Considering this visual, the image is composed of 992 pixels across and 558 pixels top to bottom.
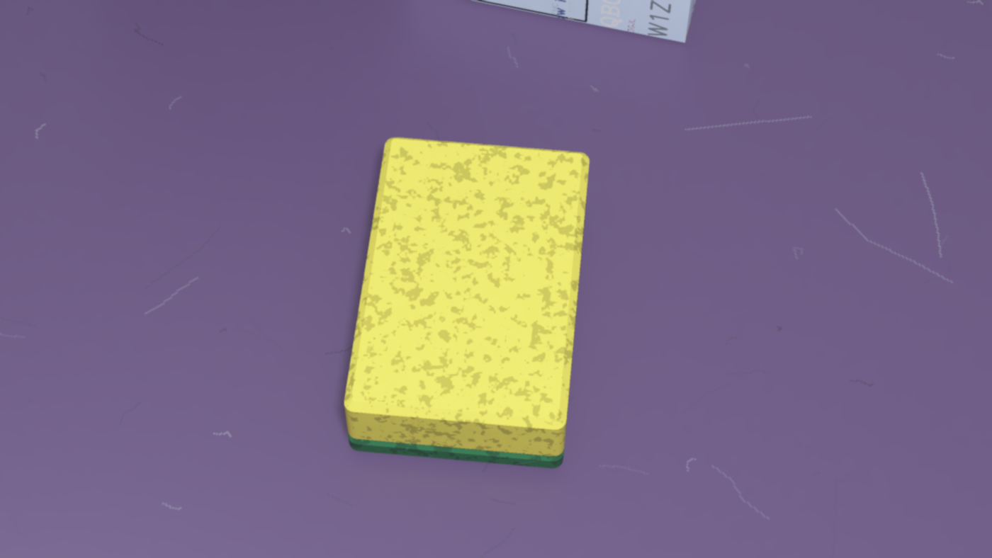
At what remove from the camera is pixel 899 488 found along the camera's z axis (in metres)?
0.52

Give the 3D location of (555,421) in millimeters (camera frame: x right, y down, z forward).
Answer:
(15, 36, 503)

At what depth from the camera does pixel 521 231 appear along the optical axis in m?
0.53

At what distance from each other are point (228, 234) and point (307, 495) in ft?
0.28

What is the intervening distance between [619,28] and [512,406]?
150 millimetres

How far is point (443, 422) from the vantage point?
0.51m

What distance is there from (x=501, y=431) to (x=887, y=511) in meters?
0.10

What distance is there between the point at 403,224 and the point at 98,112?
112mm

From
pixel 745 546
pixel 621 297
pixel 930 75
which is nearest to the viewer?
pixel 745 546

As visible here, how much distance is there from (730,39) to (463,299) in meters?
0.14

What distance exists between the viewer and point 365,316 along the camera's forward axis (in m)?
0.52

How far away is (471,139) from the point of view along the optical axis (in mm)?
582

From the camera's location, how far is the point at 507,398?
50.6 centimetres

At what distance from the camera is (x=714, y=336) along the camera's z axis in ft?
1.79

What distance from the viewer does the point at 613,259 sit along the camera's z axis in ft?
1.83

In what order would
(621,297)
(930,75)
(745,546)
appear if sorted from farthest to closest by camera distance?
1. (930,75)
2. (621,297)
3. (745,546)

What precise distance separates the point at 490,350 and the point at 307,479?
60 millimetres

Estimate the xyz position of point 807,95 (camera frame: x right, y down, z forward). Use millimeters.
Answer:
(93, -55, 591)

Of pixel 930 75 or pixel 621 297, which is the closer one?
pixel 621 297

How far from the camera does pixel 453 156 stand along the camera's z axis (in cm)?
54.7

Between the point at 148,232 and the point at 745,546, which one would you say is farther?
the point at 148,232

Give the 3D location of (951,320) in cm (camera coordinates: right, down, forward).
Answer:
(12.6, 1.2, 54.9)
